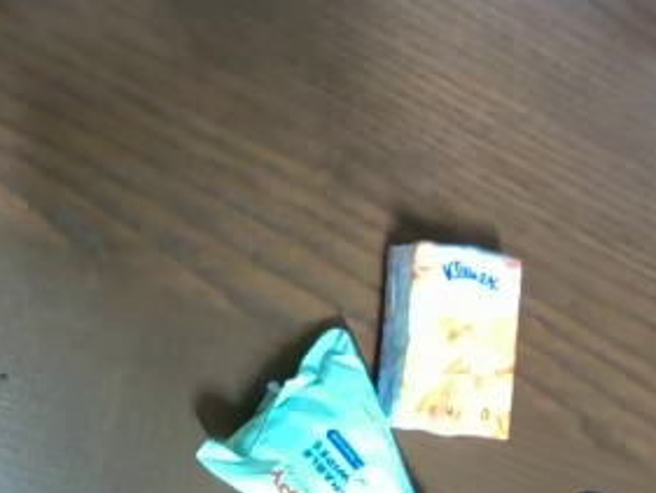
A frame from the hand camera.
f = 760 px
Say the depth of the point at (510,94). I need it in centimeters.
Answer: About 36.8 centimeters
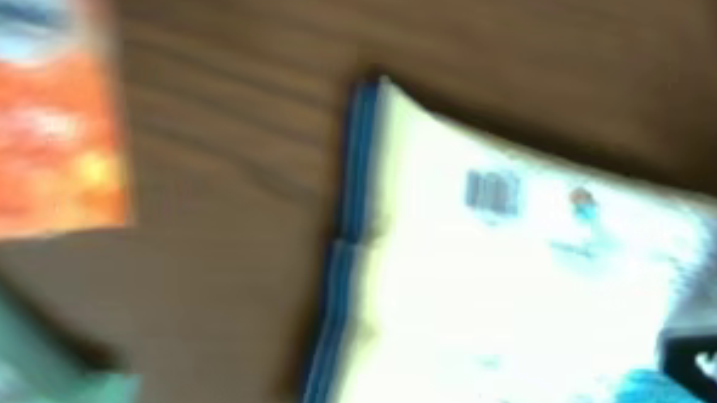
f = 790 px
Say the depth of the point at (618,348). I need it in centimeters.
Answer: About 34.3 centimeters
